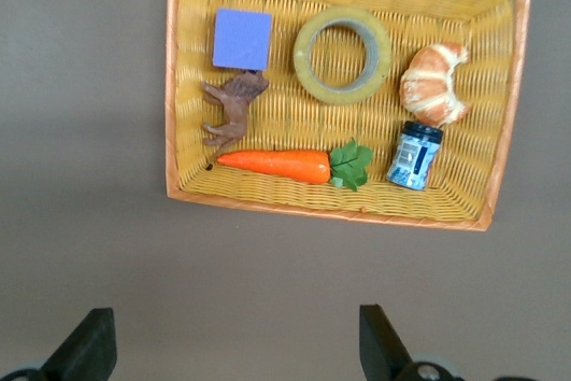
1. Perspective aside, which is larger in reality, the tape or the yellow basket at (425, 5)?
yellow basket
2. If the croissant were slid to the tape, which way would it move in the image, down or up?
up
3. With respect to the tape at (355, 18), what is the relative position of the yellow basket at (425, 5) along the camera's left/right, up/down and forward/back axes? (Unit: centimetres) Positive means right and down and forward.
[8.6, -2.3, 2.0]
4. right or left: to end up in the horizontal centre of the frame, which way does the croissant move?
left
